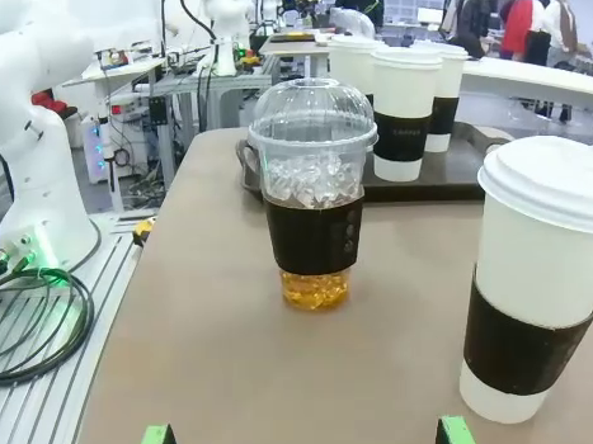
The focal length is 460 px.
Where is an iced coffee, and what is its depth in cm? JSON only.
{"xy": [314, 207], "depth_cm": 31.2}
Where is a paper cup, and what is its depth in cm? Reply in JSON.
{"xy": [545, 279], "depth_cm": 21.3}
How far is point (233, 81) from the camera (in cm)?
198.7
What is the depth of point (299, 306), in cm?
37.7
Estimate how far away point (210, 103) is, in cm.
207.2
